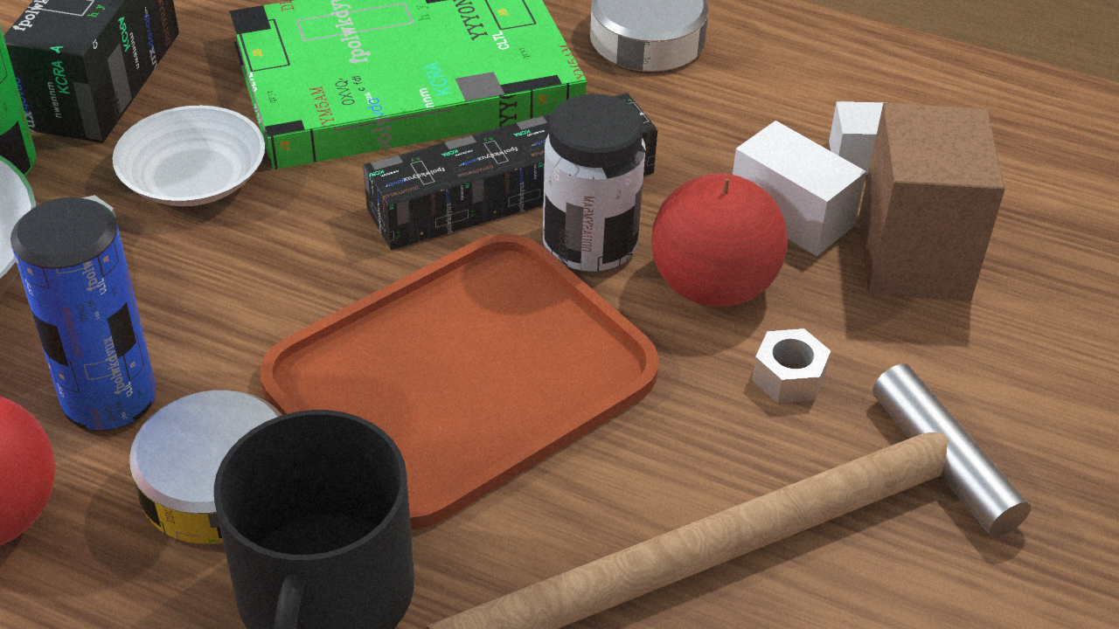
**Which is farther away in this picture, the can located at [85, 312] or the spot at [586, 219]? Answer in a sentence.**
Comparing the spot at [586, 219] and the can located at [85, 312], the more distant object is the spot at [586, 219].

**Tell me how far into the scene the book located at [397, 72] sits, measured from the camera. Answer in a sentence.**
The scene depth at the book located at [397, 72] is 107 cm.

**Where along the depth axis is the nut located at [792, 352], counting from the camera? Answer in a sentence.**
The nut located at [792, 352] sits 91 cm from the camera.

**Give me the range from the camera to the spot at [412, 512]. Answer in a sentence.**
Measured from the camera, the spot at [412, 512] is 82 cm away.

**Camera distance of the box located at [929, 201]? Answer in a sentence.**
The z-distance from the camera to the box located at [929, 201] is 90 cm.

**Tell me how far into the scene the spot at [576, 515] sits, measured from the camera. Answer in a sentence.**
From where the picture was taken, the spot at [576, 515] is about 83 cm away.

